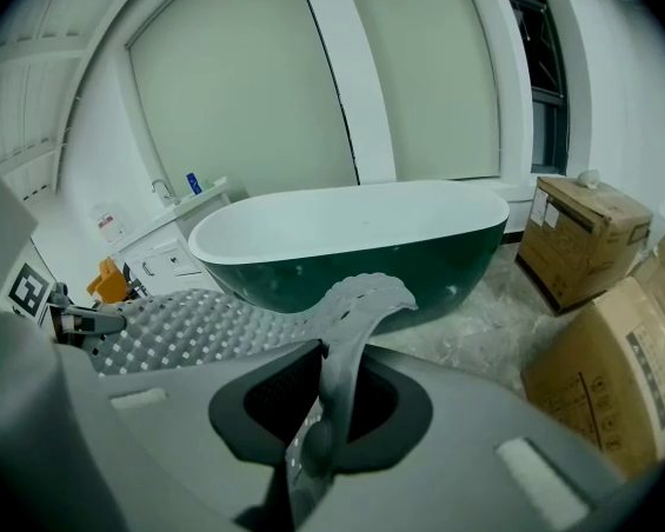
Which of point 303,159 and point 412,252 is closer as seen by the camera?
point 412,252

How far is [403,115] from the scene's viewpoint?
71.4 cm

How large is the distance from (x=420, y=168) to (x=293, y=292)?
3.174ft

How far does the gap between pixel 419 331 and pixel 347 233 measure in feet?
1.958

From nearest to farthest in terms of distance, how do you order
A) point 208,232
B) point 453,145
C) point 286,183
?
1. point 208,232
2. point 453,145
3. point 286,183

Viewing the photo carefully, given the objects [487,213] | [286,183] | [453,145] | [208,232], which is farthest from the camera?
[286,183]

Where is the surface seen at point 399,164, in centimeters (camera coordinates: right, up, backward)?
(38.3, 57.2, -88.0)

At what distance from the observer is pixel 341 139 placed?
86.7cm

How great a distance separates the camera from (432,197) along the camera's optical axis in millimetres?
750

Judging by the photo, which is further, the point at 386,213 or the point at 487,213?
the point at 386,213

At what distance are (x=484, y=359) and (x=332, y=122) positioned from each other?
1.225 m

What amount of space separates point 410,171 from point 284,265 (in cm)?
91.9

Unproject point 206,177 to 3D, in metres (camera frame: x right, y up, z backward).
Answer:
(-0.936, 0.647, -1.059)

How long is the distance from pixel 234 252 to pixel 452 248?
0.797 m

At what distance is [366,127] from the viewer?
2.310ft

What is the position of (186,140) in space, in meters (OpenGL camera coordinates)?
(-1.059, 0.889, -0.883)

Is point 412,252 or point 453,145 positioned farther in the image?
point 453,145

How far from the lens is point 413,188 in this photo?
0.773 meters

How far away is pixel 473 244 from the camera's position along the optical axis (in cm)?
40.2

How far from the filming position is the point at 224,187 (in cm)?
92.8

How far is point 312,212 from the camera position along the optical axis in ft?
2.952

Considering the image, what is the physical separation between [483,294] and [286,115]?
1.291 meters

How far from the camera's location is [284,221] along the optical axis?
907 millimetres
